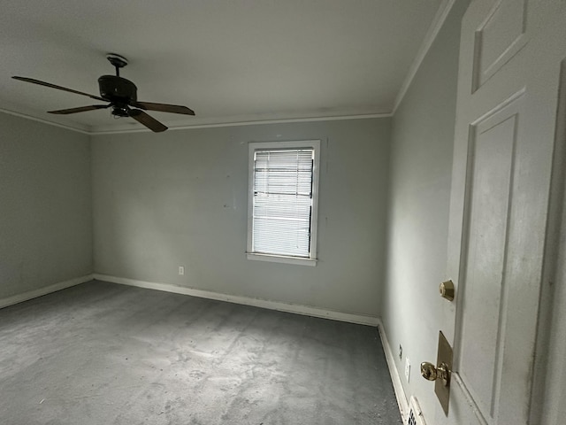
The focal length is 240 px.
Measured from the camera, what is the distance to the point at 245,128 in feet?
10.0

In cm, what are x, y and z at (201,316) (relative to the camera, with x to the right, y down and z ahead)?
(-96, 122, 285)

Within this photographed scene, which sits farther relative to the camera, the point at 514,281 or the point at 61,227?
the point at 61,227

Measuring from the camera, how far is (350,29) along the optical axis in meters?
1.45

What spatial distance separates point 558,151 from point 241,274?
3113mm

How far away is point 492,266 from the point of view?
536mm

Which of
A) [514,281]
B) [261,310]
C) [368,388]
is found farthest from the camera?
[261,310]

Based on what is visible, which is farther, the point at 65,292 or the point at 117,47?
the point at 65,292

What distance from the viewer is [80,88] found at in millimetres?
2363

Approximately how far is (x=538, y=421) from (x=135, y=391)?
2.21 meters

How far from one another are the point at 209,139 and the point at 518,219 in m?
3.25

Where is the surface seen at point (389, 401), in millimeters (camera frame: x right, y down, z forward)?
(758, 1344, 1729)

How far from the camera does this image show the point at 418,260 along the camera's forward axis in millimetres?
1461

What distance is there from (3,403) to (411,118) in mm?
3402

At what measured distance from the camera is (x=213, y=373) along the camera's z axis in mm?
1955

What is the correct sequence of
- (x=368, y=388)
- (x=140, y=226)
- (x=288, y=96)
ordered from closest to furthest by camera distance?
(x=368, y=388), (x=288, y=96), (x=140, y=226)

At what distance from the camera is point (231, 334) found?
8.25ft

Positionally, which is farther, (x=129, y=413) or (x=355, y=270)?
(x=355, y=270)

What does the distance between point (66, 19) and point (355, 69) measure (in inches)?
74.5

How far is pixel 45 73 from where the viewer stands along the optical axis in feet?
6.79

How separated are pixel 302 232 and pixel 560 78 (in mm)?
2640

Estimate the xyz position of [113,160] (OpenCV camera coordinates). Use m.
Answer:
(-2.57, -0.78, 3.68)

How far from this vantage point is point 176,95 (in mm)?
2475
